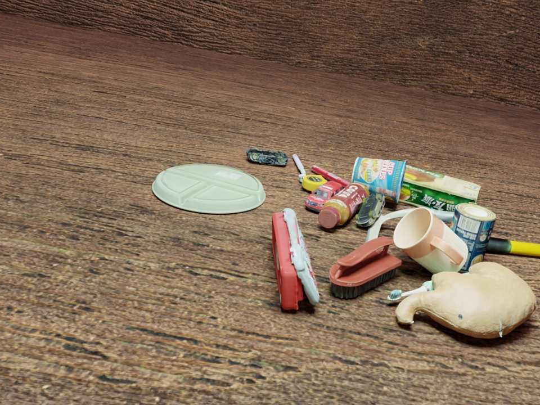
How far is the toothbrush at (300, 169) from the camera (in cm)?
129.1
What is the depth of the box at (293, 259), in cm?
80.1
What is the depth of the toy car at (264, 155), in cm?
129.3
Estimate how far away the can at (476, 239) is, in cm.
95.3
